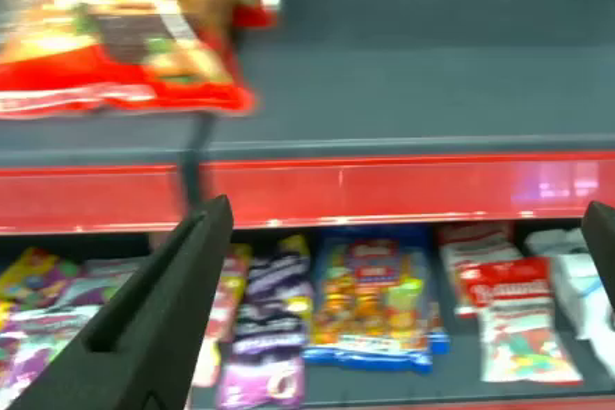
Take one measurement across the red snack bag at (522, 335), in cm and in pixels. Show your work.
True span ≈ 15.2 cm
Edge pixels: (506, 261), (532, 379)
Apparent span = √((532 - 506)² + (379 - 261)²) = 121 px
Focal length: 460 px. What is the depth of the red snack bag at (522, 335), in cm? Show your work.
Distance from the camera = focal length · true span / apparent span = 460 · 15.2 / 121 = 57.8 cm
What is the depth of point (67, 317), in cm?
58.3
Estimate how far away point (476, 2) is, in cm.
37.5
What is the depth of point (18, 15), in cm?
25.8
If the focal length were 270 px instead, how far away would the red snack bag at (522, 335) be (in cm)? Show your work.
Distance from the camera = focal length · true span / apparent span = 270 · 15.2 / 121 = 33.9 cm
